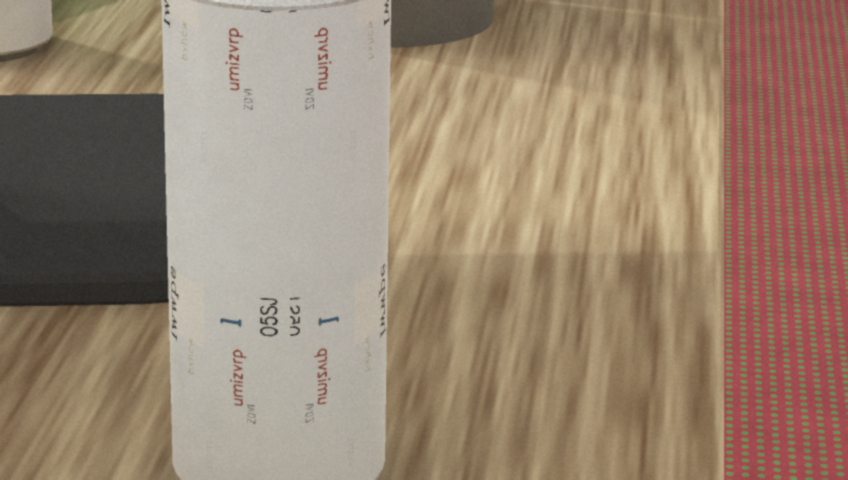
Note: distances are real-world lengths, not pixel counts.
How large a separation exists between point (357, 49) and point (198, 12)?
0.121 ft

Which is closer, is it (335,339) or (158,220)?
(335,339)

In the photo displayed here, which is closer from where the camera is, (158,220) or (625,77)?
(158,220)

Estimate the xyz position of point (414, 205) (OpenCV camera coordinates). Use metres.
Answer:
(-0.003, -0.011, 0.777)

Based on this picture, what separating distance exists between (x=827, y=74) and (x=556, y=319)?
301.1 cm

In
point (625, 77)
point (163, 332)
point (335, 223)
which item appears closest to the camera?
point (335, 223)

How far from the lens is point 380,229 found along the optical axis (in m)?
0.565

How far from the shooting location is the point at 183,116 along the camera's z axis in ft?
1.793

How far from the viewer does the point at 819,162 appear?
3.267 metres

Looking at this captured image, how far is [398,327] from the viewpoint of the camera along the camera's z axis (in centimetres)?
68.6

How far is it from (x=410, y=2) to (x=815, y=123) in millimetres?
2553

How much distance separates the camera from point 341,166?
546 mm

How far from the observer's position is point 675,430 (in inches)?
24.70

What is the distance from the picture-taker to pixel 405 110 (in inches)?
34.12

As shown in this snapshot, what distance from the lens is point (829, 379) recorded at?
261.4 cm

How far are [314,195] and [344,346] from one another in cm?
4.0

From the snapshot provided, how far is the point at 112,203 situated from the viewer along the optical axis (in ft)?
2.449

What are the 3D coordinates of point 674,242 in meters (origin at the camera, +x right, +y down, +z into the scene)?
(0.079, 0.001, 0.751)

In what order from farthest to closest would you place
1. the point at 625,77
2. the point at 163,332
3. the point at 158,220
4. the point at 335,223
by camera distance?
the point at 625,77 → the point at 158,220 → the point at 163,332 → the point at 335,223

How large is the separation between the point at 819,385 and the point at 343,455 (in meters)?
2.077

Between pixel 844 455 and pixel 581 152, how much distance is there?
5.505 ft

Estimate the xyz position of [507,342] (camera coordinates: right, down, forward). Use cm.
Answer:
(2.4, 2.9, 67.8)

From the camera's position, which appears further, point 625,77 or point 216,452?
point 625,77
